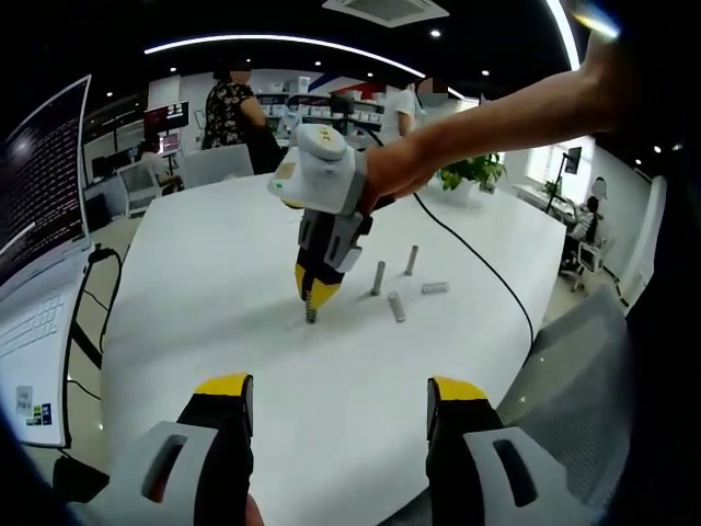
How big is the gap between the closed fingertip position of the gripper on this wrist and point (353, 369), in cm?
15.1

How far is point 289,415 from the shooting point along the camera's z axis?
20.1cm

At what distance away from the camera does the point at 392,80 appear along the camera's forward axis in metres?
4.809

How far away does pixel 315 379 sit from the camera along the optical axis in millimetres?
241

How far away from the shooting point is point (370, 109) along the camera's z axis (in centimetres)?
485.4

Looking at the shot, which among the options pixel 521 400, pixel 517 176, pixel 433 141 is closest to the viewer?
pixel 433 141

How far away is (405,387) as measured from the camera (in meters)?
0.239

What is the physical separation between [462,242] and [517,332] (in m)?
0.315

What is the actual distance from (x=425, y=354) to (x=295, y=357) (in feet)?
0.547

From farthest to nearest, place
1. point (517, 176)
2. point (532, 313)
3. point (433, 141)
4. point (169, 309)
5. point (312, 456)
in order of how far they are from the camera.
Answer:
point (517, 176) → point (532, 313) → point (169, 309) → point (433, 141) → point (312, 456)

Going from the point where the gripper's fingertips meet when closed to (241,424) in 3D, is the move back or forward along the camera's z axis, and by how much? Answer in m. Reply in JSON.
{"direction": "back", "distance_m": 0.045}

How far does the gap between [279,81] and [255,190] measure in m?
5.603

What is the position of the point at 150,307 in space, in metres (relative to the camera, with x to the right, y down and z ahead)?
(-0.327, 0.058, 0.286)

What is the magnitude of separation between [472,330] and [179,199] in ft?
3.362

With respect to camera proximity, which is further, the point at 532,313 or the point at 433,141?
the point at 532,313

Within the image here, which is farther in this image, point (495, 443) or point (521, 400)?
point (521, 400)

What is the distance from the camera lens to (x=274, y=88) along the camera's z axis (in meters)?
4.100

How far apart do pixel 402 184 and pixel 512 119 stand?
0.476 feet

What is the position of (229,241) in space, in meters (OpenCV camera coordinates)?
(-0.258, -0.070, 0.470)

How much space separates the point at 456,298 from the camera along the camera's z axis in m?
0.376

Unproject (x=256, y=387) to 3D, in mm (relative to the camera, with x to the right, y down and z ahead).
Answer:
(-98, 127, 223)

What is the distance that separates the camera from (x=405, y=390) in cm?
23.6

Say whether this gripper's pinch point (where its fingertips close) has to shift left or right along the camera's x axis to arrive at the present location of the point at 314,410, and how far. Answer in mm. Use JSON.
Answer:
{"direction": "left", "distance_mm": 35}

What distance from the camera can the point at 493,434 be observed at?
0.051 m

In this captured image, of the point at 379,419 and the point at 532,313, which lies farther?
the point at 532,313

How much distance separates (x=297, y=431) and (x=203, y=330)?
189 millimetres

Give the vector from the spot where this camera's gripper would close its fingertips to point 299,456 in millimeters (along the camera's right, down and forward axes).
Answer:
(-47, 115, 51)
